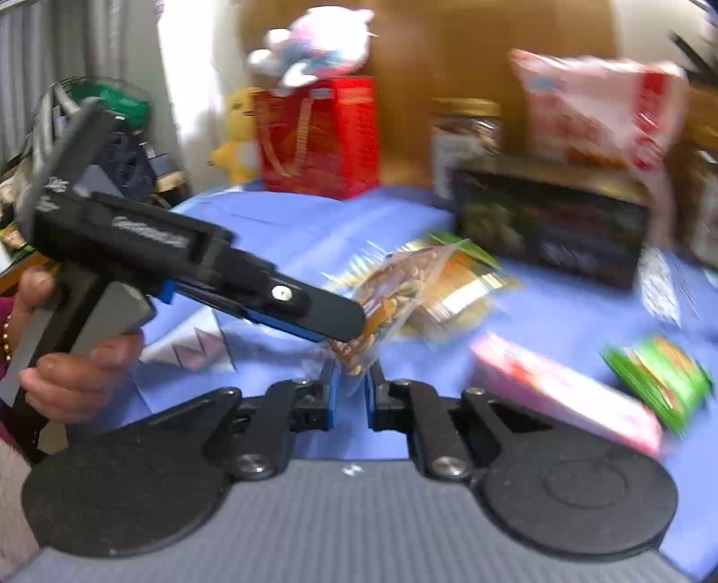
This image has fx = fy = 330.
**Work out how far the point at (402, 193) is from the point at (166, 367). (Unit: inches)**
about 16.3 inches

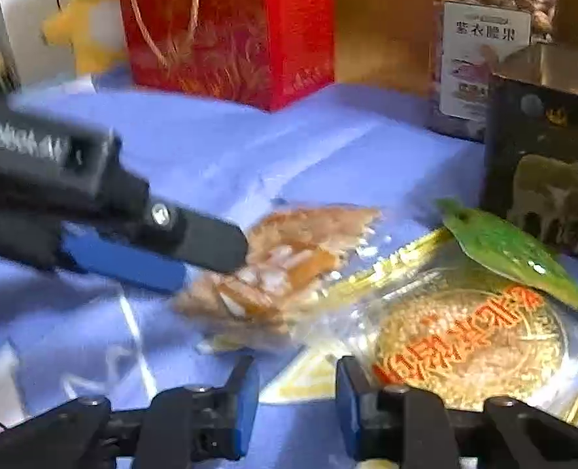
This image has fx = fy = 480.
**Work out how far the point at (206, 182) is from the point at (55, 42). (Unit: inches)**
about 15.4 inches

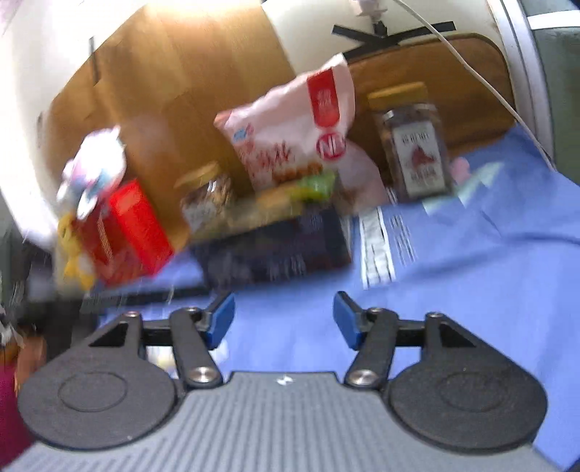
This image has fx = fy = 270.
**Work out how far the point at (333, 61) is from the point at (231, 47). (Unit: inches)**
about 7.2 inches

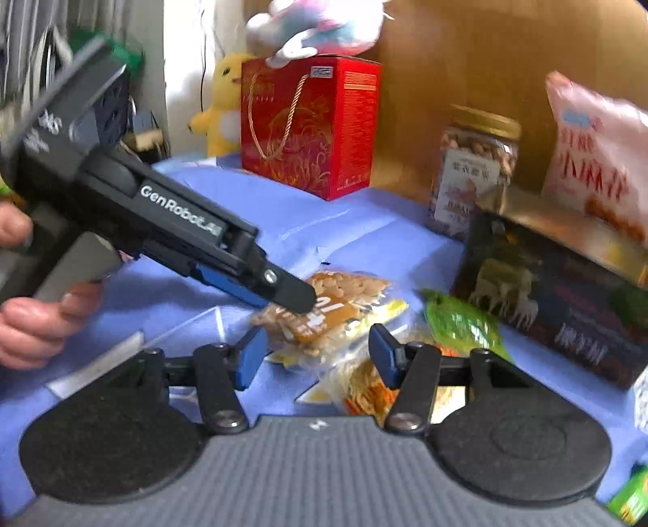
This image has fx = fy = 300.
**Work out how far the point at (205, 339) is from the point at (344, 159). (Unit: inches)**
about 11.8 inches

